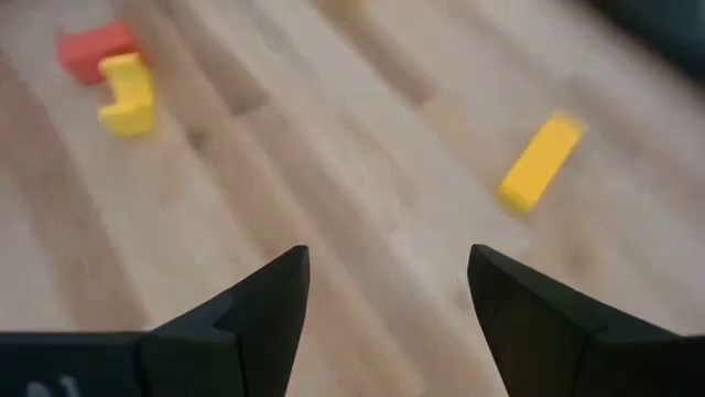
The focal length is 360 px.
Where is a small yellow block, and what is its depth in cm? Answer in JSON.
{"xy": [556, 138], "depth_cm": 28.3}
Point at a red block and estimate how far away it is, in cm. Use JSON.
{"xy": [106, 42], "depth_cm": 30.6}
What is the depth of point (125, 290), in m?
0.256
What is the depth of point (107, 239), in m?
0.271
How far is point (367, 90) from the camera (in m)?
0.321
